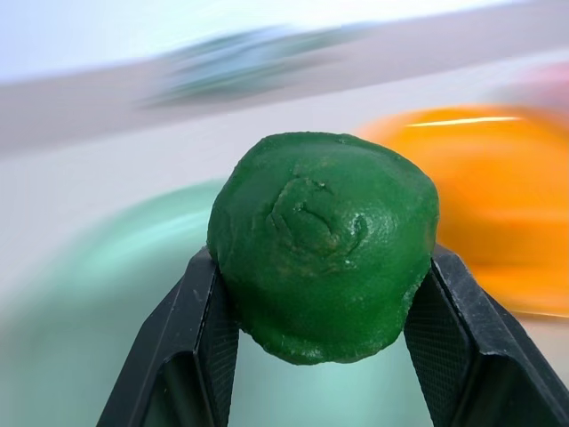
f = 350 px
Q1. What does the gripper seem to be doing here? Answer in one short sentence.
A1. It seems to be picking up or placing a rounded green object.

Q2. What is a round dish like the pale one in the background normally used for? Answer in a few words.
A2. Serving or holding food

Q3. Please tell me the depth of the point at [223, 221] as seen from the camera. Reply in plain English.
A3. It's 3.0 inches away.

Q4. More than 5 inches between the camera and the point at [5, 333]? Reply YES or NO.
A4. YES.

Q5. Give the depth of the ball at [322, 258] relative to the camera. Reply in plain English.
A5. The depth is 2.5 inches.

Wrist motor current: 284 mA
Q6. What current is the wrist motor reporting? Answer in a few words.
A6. 284 mA

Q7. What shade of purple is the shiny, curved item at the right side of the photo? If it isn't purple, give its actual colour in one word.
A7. Orange

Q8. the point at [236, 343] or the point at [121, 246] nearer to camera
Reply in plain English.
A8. The point at [236, 343], it seems.

